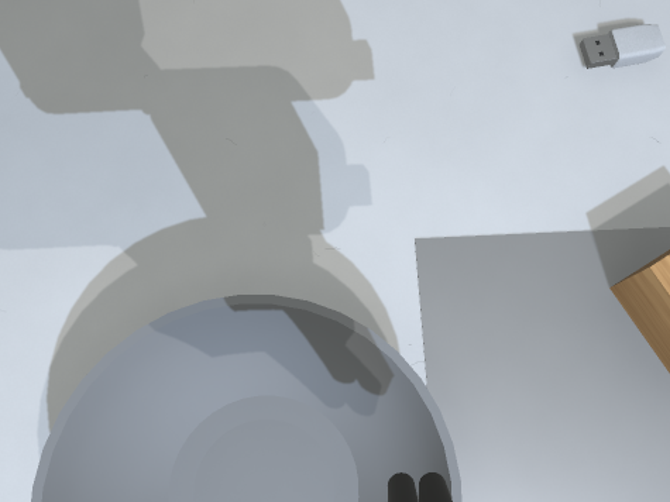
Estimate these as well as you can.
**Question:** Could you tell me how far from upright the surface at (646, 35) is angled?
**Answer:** 88 deg

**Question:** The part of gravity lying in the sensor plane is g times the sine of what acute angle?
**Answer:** 17 deg

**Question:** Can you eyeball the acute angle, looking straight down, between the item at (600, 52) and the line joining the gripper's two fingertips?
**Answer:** 12 deg

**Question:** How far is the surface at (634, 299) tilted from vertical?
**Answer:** 0 deg

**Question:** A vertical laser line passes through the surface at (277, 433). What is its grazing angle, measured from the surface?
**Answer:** 90 deg

